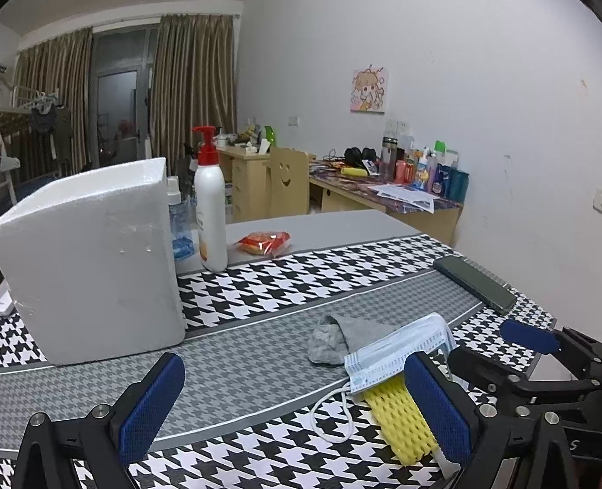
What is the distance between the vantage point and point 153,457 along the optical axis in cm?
12.2

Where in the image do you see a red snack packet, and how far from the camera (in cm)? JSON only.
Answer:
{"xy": [263, 241], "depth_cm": 41.3}

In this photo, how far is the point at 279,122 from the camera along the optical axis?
2428 millimetres

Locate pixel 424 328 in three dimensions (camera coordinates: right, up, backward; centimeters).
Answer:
(9.5, -6.1, -17.9)

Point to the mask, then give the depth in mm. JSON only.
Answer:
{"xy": [400, 346], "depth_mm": 182}

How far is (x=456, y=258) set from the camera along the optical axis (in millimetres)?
442

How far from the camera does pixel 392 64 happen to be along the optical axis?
47.72 inches

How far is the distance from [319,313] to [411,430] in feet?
0.564

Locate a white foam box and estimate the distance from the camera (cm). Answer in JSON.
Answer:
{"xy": [88, 260], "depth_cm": 15.7}

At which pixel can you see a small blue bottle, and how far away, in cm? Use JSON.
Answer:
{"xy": [178, 230], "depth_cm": 37.0}

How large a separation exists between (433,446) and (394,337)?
94mm

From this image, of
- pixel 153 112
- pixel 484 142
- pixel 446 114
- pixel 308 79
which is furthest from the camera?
pixel 153 112

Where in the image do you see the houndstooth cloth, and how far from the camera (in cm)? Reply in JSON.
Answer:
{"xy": [249, 364], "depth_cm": 22.2}

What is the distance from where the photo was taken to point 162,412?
0.240 feet

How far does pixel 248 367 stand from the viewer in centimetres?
21.8

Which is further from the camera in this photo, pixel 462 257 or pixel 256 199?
pixel 256 199

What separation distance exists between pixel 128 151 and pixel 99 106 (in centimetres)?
85.5

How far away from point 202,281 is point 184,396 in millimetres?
180

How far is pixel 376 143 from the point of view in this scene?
1473 millimetres

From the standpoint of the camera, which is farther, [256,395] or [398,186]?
[398,186]

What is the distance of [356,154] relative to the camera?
53.11 inches

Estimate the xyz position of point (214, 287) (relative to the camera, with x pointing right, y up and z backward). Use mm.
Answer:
(-112, -54, -329)

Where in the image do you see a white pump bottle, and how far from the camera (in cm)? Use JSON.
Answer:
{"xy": [210, 209], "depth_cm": 32.4}
